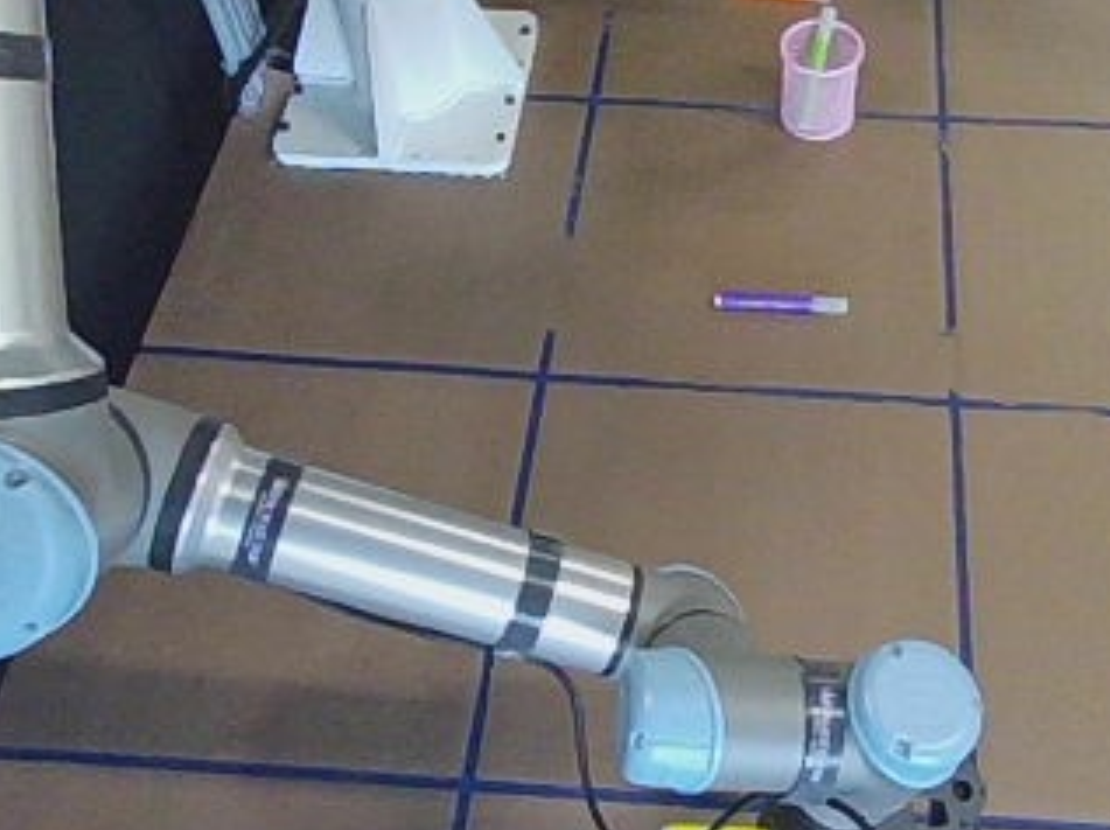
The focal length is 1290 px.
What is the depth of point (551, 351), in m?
1.276
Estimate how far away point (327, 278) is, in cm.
133.4
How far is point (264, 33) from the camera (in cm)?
141.2
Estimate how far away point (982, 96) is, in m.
1.495
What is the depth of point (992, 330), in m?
1.291
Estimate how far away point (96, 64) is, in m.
1.324
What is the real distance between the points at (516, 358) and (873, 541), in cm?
39.4
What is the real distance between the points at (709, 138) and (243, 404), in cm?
57.9
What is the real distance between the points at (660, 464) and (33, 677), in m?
0.557
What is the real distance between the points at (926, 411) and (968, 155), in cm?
36.1
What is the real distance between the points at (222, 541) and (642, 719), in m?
0.268
